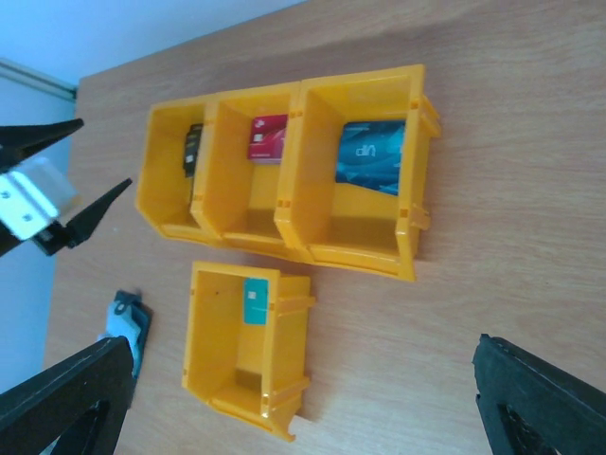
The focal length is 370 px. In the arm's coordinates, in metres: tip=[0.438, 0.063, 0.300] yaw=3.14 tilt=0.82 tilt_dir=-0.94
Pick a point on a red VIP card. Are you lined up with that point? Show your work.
Red VIP card: pixel (268, 132)
Spot straight below the gripper: (473, 310)
Gap right in the image ≈ -0.207 m
Gap up in the image ≈ 0.207 m
Image right, in the arm's axes = (cos(yaw), sin(yaw)) = (cos(3.14), sin(3.14)) = (-1.000, 0.002)
Image up, in the arm's axes = (-sin(yaw), cos(yaw)) = (-0.002, -1.000)
Move = gap right · image right + gap up · image up = -0.207 · (-1.000, 0.002) + 0.207 · (-0.002, -1.000) = (0.207, -0.207) m
Goal = tip + move = (0.438, 0.063) + (0.207, -0.207) = (0.645, -0.144) m
Distance to move = √(0.207² + (-0.207)²) = 0.293 m
Lined up (within 0.02 m)? 0.293 ≥ 0.02, so no
